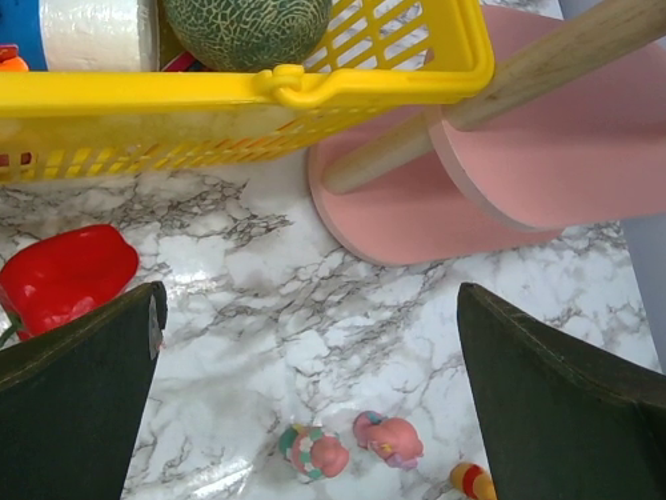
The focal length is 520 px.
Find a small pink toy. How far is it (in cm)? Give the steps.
Position in the image: (390, 438)
Edges: (357, 416), (418, 457)
Apparent size = √((418 - 357)² + (457 - 416)²) = 73 px
True size ≈ 6.6 cm
Distance = focal length · true size / apparent size = 520 · 6.6 / 73 = 47.0 cm
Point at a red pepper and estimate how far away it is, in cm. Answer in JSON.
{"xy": [75, 271], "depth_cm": 33.9}
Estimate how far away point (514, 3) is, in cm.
77.2
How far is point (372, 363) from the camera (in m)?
0.51
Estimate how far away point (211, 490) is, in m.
0.41
